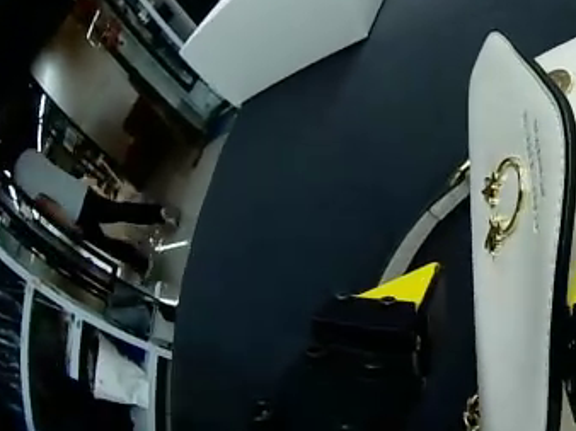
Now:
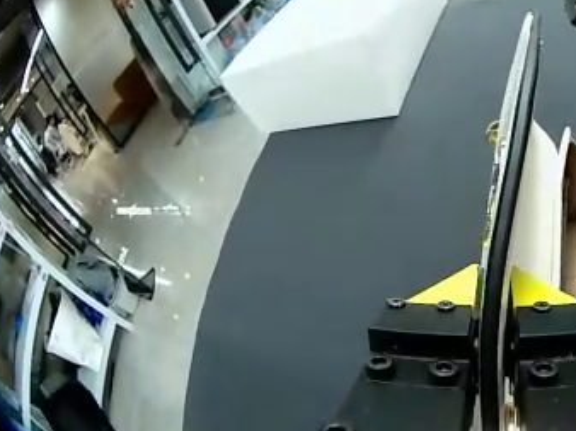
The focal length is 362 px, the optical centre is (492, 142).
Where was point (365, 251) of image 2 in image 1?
[329, 196]
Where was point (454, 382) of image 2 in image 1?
on the gripper
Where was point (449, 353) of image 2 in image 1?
on the gripper
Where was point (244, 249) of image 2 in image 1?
[214, 230]
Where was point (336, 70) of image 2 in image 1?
[289, 2]
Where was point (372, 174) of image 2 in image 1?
[338, 106]
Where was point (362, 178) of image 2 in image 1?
[328, 113]
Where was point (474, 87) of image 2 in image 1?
out of view
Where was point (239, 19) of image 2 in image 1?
hidden
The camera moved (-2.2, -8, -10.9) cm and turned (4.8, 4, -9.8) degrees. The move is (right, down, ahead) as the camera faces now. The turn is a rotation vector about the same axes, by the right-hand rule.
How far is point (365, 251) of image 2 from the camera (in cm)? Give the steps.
Same point in image 1: (329, 196)
Lens distortion: too large to triangulate
Estimated depth ≈ 37.4 cm
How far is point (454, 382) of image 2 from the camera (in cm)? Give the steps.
Same point in image 1: it moves with the camera, so can't triangulate
Estimated depth ≈ 6.6 cm
